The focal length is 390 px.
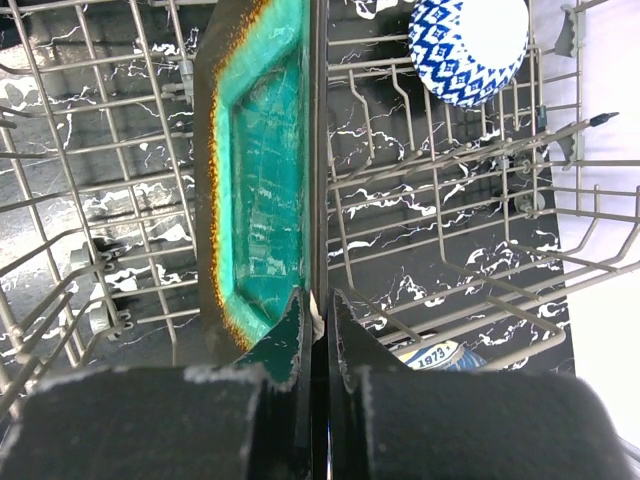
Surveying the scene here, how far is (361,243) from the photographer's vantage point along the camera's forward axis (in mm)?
424

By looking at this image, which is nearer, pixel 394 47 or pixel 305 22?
pixel 305 22

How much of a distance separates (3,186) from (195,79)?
0.614 ft

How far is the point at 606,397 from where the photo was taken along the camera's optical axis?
54.4 centimetres

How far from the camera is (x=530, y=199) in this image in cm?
46.3

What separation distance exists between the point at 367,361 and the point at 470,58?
330 millimetres

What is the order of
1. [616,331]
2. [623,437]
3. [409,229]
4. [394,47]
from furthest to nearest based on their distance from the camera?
[623,437]
[616,331]
[409,229]
[394,47]

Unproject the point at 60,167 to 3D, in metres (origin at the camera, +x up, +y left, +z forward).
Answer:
(0.064, 0.219, 0.321)

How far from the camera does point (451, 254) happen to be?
1.530 feet

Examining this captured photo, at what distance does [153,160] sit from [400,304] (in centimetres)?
30.0

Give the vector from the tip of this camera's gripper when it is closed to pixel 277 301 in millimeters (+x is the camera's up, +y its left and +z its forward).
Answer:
(-7, 20, 33)

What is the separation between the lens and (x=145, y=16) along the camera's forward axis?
1.055 ft

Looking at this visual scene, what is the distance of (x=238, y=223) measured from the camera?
24.1 centimetres

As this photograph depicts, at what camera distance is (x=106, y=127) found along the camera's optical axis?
0.327 m

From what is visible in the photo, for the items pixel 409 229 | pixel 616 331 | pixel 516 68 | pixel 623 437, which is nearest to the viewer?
pixel 516 68

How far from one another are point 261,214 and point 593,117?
0.351 meters

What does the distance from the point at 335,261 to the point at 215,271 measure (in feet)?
0.563

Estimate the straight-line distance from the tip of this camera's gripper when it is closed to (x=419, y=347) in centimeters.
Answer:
15.6

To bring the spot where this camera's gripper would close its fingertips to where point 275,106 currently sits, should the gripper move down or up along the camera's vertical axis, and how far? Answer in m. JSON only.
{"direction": "up", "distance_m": 0.079}

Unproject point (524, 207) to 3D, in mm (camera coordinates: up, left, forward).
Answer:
(43, -235, 457)

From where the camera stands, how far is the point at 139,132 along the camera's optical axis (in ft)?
1.099

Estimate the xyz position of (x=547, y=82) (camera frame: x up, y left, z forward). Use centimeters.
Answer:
(17.5, -24.1, 41.8)

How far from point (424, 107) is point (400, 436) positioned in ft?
1.423

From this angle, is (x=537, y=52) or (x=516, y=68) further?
(x=537, y=52)

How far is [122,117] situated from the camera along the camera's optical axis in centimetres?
32.9

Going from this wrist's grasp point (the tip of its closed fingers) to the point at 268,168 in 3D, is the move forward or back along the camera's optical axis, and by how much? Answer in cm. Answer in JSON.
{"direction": "forward", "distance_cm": 3.3}

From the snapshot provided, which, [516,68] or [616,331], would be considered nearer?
[516,68]
